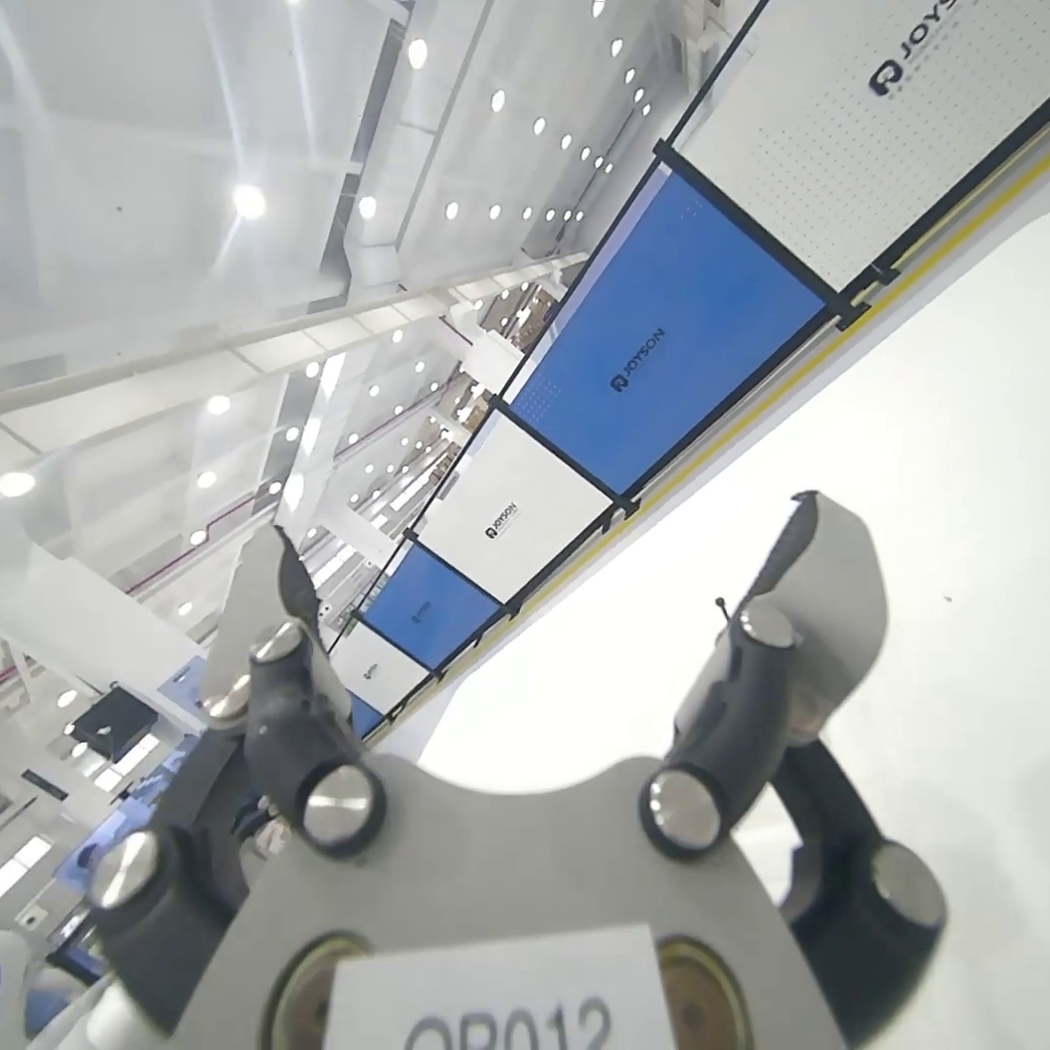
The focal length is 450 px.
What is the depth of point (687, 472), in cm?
234.1
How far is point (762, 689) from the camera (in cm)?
7.1
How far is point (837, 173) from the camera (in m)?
1.60
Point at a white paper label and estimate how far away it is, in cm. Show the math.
Position in the image: (566, 989)
Edge pixels: (333, 987), (661, 987)
Size in pixels = 661 - 333 = 328 px
True size ≈ 3.3 cm
Depth = focal length * true size / size in pixels = 450 * 3.3 / 328 = 4.5 cm
